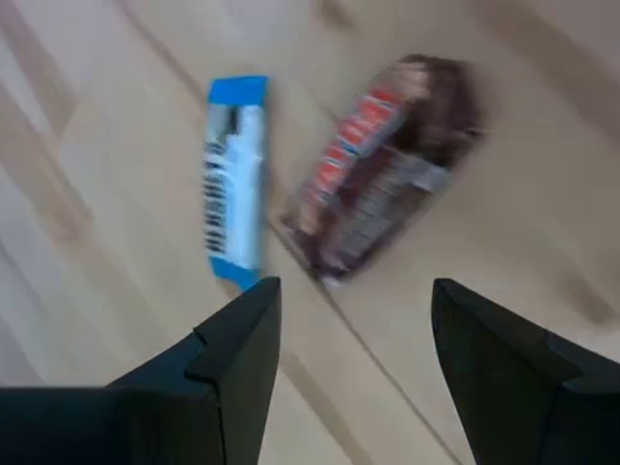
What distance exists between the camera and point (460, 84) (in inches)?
5.27

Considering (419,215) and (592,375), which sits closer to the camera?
(592,375)

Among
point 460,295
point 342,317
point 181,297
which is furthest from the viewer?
point 181,297

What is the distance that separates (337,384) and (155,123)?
0.16 metres

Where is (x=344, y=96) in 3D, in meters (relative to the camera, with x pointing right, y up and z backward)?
(0.014, 0.055, -0.168)

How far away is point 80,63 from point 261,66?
11.7 cm

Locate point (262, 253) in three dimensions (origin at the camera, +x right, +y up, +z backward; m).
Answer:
(-0.022, -0.010, -0.197)

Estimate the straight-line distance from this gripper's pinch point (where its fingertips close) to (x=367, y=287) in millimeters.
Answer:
69

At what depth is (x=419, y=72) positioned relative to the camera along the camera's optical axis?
5.48 inches

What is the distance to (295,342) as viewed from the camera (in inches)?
7.82

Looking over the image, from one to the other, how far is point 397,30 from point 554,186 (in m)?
0.08

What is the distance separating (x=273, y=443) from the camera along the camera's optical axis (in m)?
0.21

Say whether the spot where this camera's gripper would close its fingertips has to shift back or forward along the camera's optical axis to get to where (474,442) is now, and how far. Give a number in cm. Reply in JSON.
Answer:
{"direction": "back", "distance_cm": 2.5}

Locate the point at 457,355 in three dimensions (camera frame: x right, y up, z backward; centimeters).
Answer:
(3.2, -2.7, -9.0)

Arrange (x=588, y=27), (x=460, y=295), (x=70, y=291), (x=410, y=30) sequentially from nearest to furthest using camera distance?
(x=460, y=295) < (x=588, y=27) < (x=410, y=30) < (x=70, y=291)

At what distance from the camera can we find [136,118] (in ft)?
0.72

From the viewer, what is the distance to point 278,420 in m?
0.21

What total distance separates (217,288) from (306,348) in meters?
0.06

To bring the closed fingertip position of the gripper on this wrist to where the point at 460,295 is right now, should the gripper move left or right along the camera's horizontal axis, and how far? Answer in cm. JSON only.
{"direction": "right", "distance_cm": 1.9}

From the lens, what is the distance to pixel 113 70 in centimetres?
22.2

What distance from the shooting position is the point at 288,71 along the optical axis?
0.18 metres

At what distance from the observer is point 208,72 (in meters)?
0.20

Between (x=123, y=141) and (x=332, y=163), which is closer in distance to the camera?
(x=332, y=163)

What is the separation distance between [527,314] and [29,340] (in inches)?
12.45

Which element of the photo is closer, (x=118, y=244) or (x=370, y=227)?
(x=370, y=227)

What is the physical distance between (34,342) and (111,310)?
0.296 ft

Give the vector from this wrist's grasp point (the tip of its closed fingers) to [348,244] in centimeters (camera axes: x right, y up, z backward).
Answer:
(-0.1, 1.3, -5.0)
